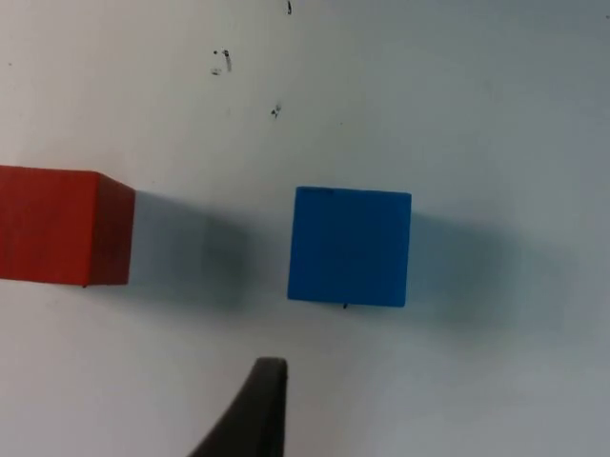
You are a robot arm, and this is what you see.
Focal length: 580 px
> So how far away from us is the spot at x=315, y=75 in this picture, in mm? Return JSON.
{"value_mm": 304}
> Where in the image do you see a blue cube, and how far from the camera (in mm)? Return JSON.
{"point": [350, 246], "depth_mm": 246}
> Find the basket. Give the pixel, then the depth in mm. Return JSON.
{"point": null, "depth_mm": null}
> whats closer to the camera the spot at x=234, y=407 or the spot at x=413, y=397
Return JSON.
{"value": "spot at x=234, y=407"}
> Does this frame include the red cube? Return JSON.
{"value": true}
